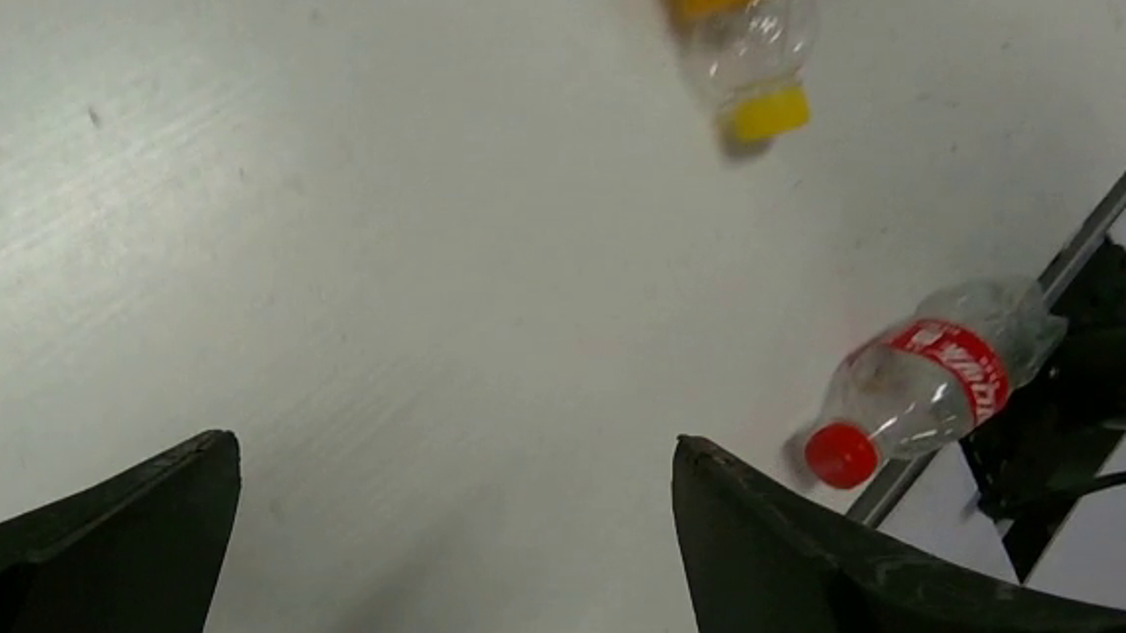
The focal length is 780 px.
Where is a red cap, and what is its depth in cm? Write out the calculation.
Position in the image: (843, 454)
Edge pixels: (823, 428), (860, 483)
Apparent size = sqrt((860 - 823)^2 + (483 - 428)^2) = 66 px
Actual size ≈ 3.0 cm
Distance = focal length * actual size / apparent size = 780 * 3.0 / 66 = 35.5 cm
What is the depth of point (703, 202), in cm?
37.2
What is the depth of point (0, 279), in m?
0.25
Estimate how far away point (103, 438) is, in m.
0.27
